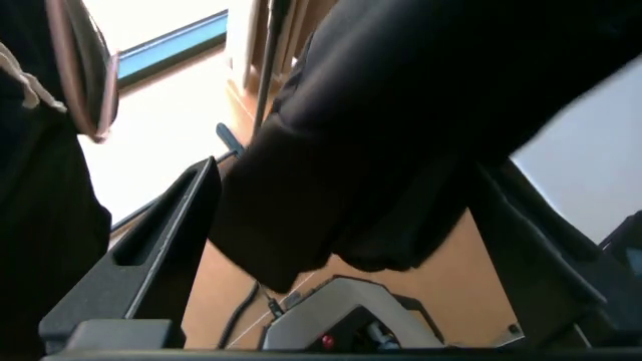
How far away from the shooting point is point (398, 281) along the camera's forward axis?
126.9cm

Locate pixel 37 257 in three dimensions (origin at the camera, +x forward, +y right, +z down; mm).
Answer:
(382, -327, 91)

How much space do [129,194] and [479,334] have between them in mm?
1404

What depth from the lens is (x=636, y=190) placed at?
3.810 feet

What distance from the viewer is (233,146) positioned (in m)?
1.27

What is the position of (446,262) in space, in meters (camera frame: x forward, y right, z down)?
(1.344, 0.534, 0.338)

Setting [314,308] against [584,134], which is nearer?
[314,308]

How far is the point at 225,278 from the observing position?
1155 millimetres

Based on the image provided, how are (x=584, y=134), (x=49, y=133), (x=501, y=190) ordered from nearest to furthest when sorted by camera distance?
(x=501, y=190), (x=49, y=133), (x=584, y=134)

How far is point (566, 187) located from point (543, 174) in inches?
3.76

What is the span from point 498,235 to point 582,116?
1397mm

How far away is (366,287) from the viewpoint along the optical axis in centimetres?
97.6

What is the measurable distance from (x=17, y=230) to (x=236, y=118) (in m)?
1.04

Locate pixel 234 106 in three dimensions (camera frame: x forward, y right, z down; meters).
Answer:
(1.352, -0.341, -0.303)

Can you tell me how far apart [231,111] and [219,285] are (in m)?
0.68

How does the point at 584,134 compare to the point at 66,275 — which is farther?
the point at 584,134

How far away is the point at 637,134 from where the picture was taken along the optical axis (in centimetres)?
107.6

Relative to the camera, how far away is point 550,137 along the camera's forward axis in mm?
1300

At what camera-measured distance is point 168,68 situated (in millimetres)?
1338

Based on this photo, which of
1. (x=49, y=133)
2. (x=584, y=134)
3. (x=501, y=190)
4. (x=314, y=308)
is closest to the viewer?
(x=501, y=190)

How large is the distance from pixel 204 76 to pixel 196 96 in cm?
10.4

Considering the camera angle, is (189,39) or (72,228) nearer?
(72,228)

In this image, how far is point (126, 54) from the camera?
4.076 feet
